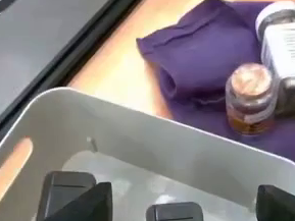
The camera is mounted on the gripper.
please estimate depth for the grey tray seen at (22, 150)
It's about 9 in away.
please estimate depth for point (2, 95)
It's about 56 in away.
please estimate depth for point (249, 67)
It's about 10 in away.
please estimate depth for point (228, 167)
It's about 9 in away.
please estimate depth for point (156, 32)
It's about 15 in away.
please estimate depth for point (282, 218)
It's about 3 in away.
